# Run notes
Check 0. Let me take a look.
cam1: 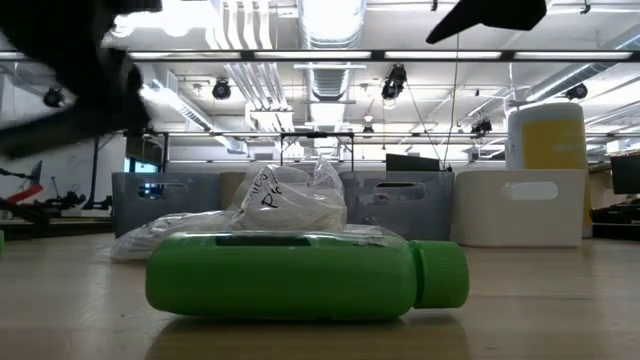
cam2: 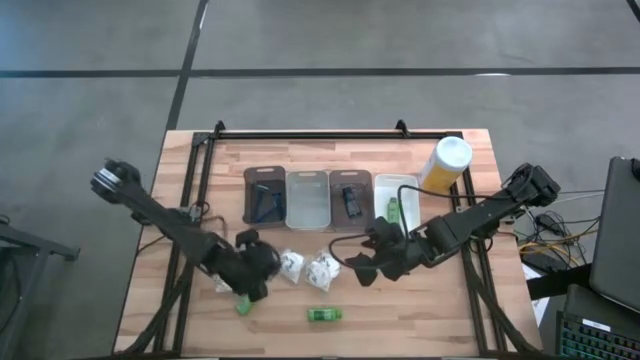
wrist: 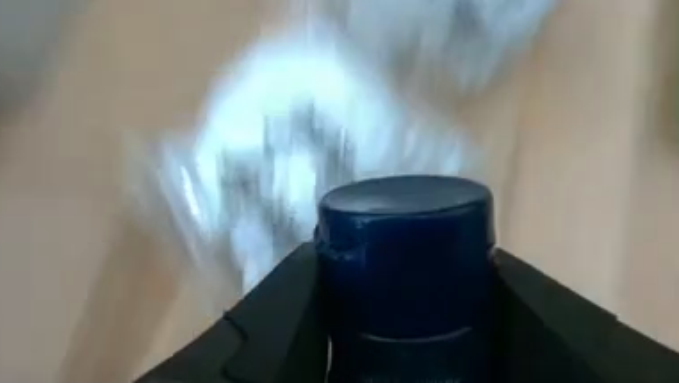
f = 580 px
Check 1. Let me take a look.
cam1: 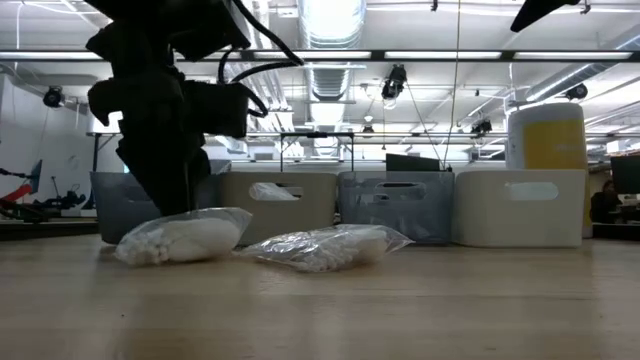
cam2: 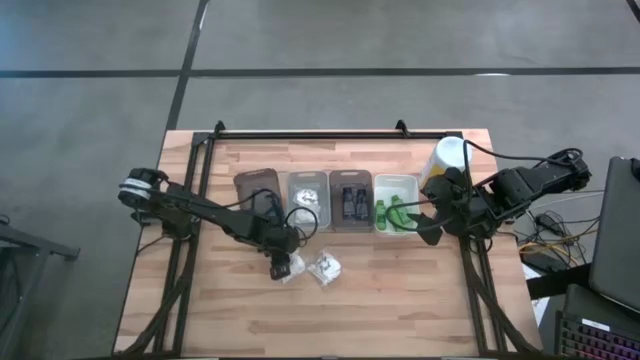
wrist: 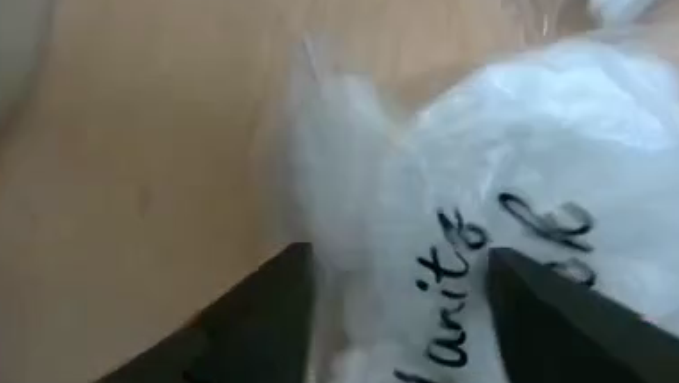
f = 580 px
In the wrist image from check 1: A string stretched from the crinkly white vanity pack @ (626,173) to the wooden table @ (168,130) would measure 8.8 cm.
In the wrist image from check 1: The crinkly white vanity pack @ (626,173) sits 10.2 cm from the camera.
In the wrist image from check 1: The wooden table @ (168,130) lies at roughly 11.8 cm from the camera.
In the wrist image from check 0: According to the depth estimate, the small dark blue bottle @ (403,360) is 8.6 cm from the camera.
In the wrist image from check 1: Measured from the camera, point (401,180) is 10.0 cm away.
